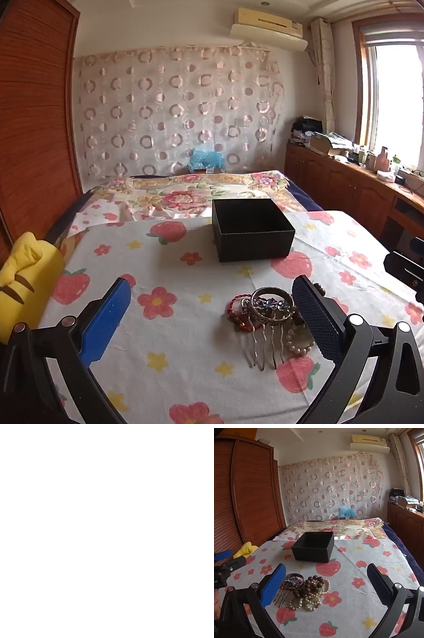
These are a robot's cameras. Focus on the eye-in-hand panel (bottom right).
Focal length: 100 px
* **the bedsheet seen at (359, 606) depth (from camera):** 6.3 inches
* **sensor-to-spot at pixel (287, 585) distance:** 8.9 inches
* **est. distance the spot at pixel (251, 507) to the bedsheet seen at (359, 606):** 47.5 inches
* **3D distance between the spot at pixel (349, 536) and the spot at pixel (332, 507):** 48.8 inches
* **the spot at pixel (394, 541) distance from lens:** 31.2 inches
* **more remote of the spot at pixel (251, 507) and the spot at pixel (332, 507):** the spot at pixel (332, 507)
